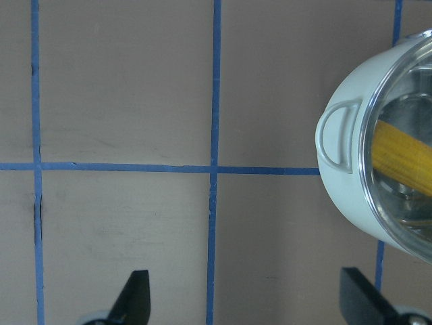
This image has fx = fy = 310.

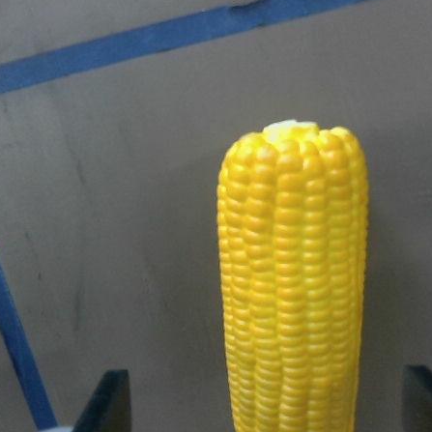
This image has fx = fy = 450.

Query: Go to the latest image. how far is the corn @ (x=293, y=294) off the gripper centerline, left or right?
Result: right by 0.7 centimeters
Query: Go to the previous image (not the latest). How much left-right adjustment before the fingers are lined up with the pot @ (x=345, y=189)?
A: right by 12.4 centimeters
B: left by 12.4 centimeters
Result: A
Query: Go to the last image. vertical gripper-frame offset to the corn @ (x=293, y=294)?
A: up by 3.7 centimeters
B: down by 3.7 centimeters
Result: A
